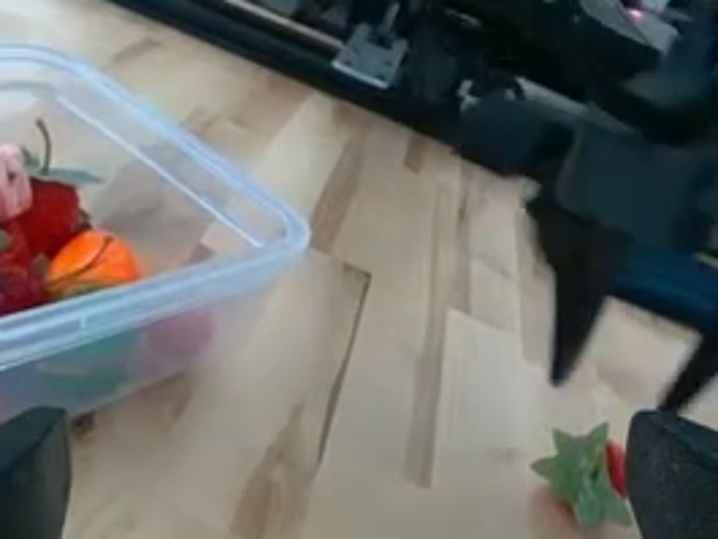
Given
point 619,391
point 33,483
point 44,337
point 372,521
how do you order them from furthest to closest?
point 619,391 → point 372,521 → point 44,337 → point 33,483

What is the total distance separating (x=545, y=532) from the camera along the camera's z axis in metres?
0.352

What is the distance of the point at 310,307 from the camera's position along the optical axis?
1.399 feet

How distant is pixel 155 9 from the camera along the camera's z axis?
714 millimetres

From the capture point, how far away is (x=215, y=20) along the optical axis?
0.710 m

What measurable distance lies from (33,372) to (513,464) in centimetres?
21.4

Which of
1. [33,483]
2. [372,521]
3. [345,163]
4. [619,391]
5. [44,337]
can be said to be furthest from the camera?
[345,163]

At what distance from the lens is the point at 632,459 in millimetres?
111

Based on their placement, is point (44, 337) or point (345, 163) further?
point (345, 163)

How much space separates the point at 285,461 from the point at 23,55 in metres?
0.210

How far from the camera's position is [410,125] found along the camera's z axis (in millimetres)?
715

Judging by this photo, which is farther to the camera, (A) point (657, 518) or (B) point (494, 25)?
(B) point (494, 25)

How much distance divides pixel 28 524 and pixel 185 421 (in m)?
0.240

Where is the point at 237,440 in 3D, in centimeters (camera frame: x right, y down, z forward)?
(-4.6, 6.4, 32.6)

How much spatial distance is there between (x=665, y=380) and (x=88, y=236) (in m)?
0.335

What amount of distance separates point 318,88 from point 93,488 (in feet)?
1.602

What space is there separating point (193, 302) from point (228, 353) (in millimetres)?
95

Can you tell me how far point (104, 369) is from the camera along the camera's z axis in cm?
28.4

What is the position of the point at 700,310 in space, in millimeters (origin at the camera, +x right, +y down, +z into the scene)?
(216, 26, 584)

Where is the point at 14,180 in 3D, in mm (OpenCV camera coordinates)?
(-131, -34, 324)

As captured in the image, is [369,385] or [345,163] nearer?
[369,385]

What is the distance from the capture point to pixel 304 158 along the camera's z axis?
22.87 inches

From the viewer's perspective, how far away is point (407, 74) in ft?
2.337
